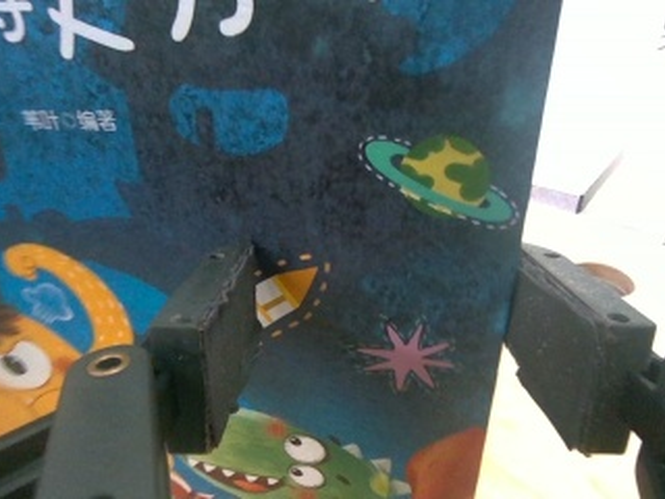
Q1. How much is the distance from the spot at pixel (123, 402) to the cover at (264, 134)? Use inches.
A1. approx. 2.1 in

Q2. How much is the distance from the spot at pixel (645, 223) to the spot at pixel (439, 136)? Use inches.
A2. approx. 73.3 in

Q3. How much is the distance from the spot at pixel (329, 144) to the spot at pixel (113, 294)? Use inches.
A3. approx. 3.0 in

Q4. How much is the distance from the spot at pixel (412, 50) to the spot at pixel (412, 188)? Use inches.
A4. approx. 0.9 in

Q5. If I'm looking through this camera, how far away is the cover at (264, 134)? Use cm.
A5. approx. 8.8 cm

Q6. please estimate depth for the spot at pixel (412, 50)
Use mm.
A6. approx. 76 mm

